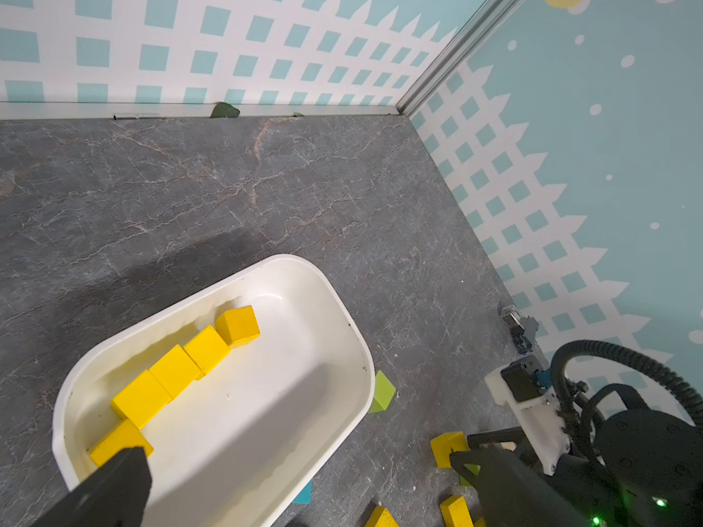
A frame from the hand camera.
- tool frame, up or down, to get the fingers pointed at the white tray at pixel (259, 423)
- Shift down.
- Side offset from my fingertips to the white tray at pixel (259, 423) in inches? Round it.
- About 2in left.
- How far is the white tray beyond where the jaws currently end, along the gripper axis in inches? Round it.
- The white tray: 7in.
